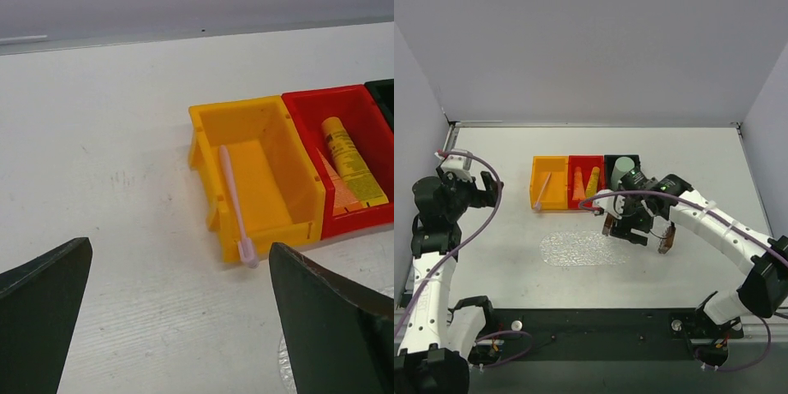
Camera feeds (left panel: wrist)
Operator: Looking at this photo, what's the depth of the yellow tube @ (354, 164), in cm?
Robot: 42.7 centimeters.
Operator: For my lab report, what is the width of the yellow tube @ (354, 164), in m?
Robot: 0.035 meters.
